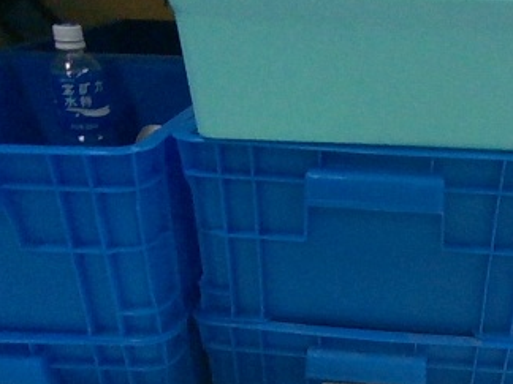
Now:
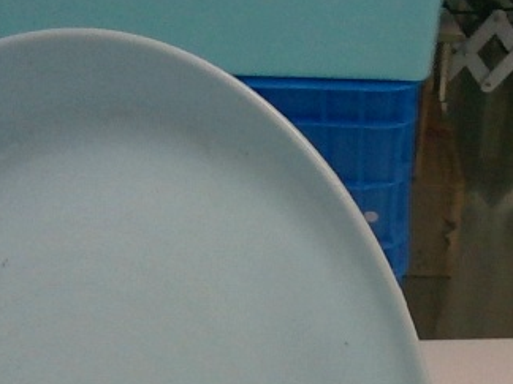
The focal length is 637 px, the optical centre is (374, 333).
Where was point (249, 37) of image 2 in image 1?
[445, 111]
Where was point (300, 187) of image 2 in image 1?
moved
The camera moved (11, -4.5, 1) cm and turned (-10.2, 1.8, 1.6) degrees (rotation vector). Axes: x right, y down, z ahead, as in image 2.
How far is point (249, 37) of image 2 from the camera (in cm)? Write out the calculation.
In image 1: (445, 111)
Lens distortion: small
Without the rotation = (445, 111) rotated by (10.2, -1.8, -1.6) degrees = (421, -27)
Disparity in x = 421 − 249 = 172 px
Pixels from centre = 421 − 374 = 47 px
Depth = (focal length × move right − pixels from centre × move ahead) ÷ disparity = (637 × 11 − 47 × 1) ÷ 172 = (7007 − 47) ÷ 172 = 6960 ÷ 172 = 40.5 cm
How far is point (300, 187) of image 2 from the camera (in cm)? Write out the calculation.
In image 1: it moved, so can't triangulate
Depth by eye ≈ 10.5 cm
